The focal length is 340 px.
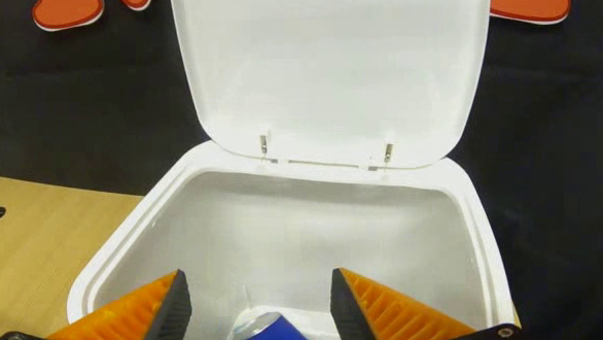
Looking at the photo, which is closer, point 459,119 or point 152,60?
point 459,119

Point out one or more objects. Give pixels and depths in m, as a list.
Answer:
- white plastic desktop garbage bin (303, 240): 0.274 m

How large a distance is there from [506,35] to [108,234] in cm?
66.2

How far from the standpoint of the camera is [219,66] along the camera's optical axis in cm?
19.1

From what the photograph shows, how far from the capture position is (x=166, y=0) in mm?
269

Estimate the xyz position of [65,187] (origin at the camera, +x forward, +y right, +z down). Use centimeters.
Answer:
(56.0, -48.9, 5.5)

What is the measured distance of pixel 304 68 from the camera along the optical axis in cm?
18.8

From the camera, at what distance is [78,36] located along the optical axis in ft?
0.96

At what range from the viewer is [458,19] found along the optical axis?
15.0cm

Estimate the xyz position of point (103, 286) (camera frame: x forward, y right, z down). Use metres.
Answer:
(0.127, -0.091, 0.067)

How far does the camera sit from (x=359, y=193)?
0.23 m

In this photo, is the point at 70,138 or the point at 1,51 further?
the point at 70,138

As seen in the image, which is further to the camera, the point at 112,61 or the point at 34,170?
the point at 34,170

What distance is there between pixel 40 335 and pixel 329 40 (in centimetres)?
52.5

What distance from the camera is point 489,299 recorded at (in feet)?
0.44

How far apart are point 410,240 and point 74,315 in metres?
0.23

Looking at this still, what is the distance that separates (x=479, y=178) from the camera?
47.3 cm

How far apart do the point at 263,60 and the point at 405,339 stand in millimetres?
178
